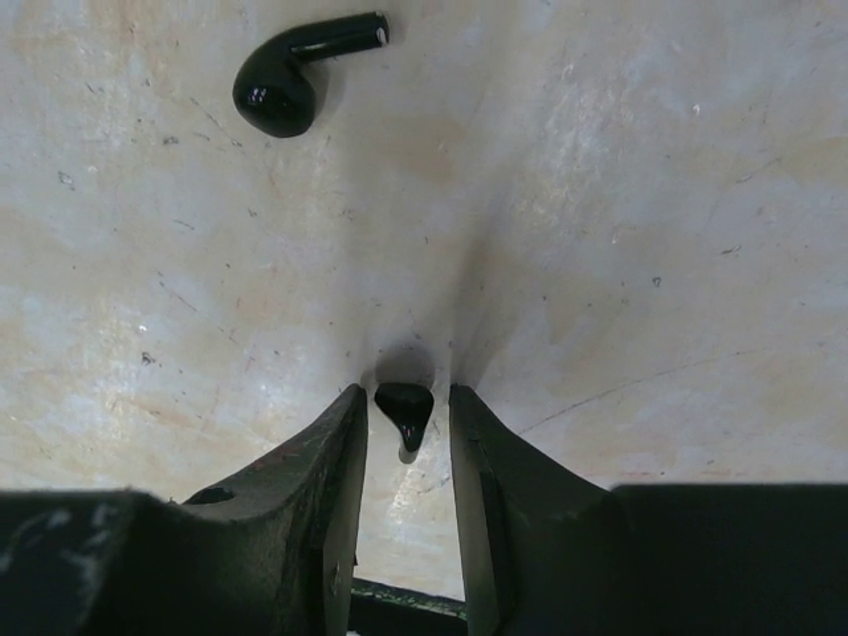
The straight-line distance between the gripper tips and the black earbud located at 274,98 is 8 centimetres.
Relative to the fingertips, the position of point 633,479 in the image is lower.
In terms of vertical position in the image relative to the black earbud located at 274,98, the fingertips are further down.
